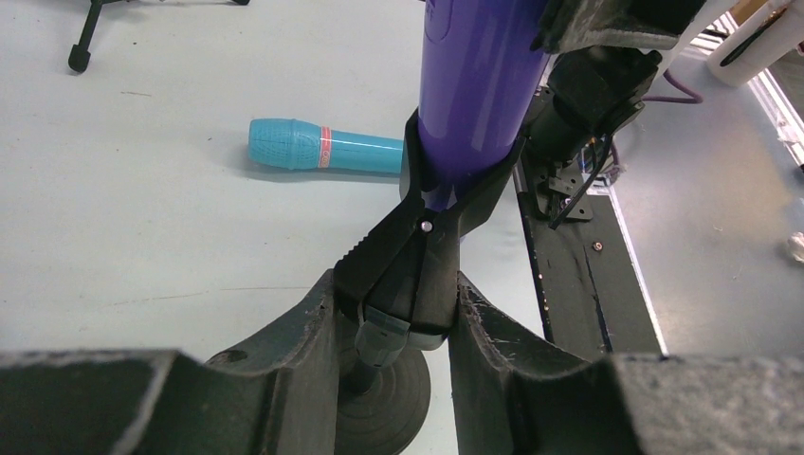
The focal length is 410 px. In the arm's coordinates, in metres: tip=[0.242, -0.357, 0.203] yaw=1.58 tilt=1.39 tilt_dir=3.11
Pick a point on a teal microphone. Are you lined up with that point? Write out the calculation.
Teal microphone: pixel (291, 144)
Going straight down, the gripper lands at: (400, 280)
Gap right in the picture ≈ -0.062 m
Gap up in the picture ≈ 0.182 m
Picture right, in the arm's axes = (cos(yaw), sin(yaw)) = (cos(1.58), sin(1.58)) = (-0.009, 1.000)
Picture up, in the arm's axes = (-sin(yaw), cos(yaw)) = (-1.000, -0.009)
Move = gap right × picture right + gap up × picture up = -0.062 × (-0.009, 1.000) + 0.182 × (-1.000, -0.009) = (-0.181, -0.064) m
Target = tip + move = (0.242, -0.357) + (-0.181, -0.064) = (0.061, -0.421) m
Distance to move = √((-0.181)² + (-0.064)²) = 0.192 m
Lined up (within 0.02 m)? 0.192 ≥ 0.02, so no
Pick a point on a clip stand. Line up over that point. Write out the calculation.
Clip stand: pixel (79, 54)
Going straight down, the gripper lands at: (400, 280)
Gap right in the picture ≈ -0.263 m
Gap up in the picture ≈ 0.263 m
Picture right, in the arm's axes = (cos(yaw), sin(yaw)) = (cos(1.58), sin(1.58)) = (-0.009, 1.000)
Picture up, in the arm's axes = (-sin(yaw), cos(yaw)) = (-1.000, -0.009)
Move = gap right × picture right + gap up × picture up = -0.263 × (-0.009, 1.000) + 0.263 × (-1.000, -0.009) = (-0.261, -0.265) m
Target = tip + move = (0.242, -0.357) + (-0.261, -0.265) = (-0.019, -0.622) m
Distance to move = √((-0.261)² + (-0.265)²) = 0.372 m
Lined up before moving (within 0.02 m)? 0.372 ≥ 0.02, so no
